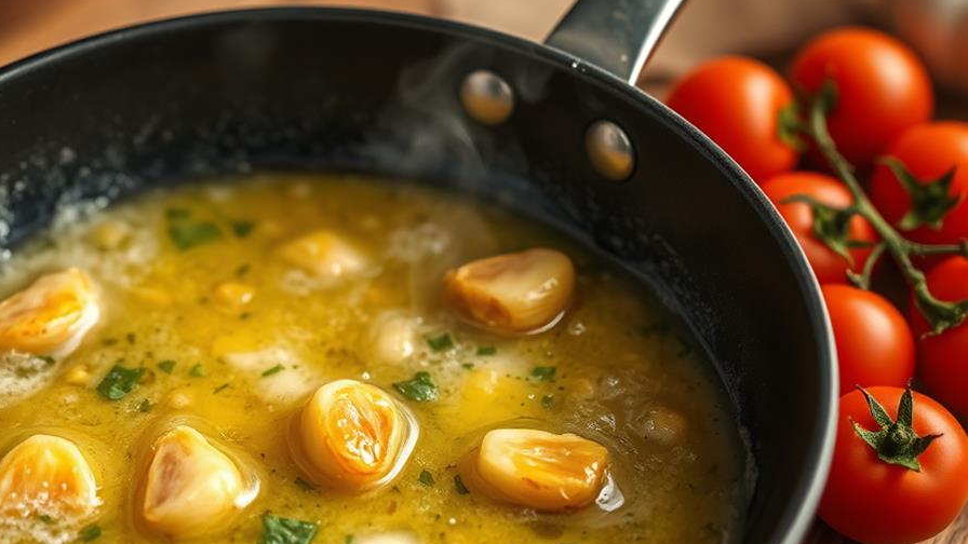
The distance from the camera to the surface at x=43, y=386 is 48.6 centimetres.
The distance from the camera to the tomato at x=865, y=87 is 56.7 centimetres.
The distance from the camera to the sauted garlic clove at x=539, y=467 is 45.3 centimetres.
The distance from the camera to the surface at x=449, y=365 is 49.0 centimetres.
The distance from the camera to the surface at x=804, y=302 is 43.8 centimetres.
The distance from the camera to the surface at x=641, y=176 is 50.4 centimetres.
